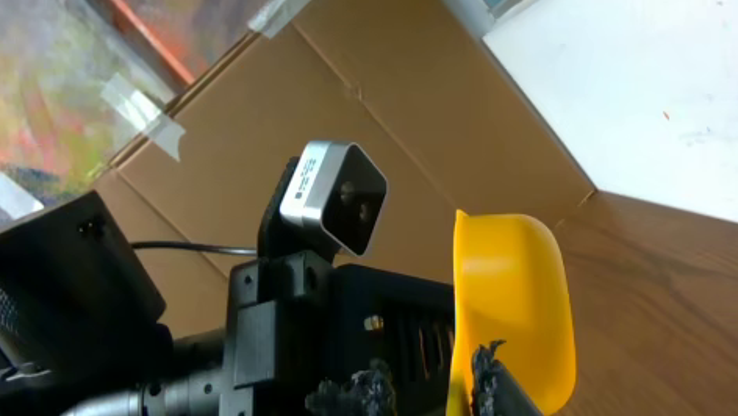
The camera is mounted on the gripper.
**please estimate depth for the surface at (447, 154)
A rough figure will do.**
35 in.

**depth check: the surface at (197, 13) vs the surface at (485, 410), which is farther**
The surface at (197, 13).

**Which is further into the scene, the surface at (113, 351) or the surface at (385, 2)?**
The surface at (385, 2).

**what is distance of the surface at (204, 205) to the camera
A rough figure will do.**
35 in.

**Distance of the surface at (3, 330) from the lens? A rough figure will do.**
7 in.

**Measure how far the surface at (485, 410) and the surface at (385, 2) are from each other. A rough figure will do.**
34 in.

